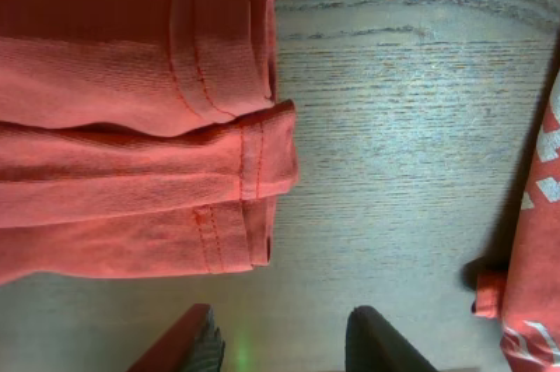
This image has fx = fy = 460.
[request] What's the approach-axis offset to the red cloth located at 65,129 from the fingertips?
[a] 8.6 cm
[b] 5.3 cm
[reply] b
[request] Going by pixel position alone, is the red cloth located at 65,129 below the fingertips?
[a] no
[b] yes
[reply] a
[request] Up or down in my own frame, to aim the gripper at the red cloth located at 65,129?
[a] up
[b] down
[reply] a
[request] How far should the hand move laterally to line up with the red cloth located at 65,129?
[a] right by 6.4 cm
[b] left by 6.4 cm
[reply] b
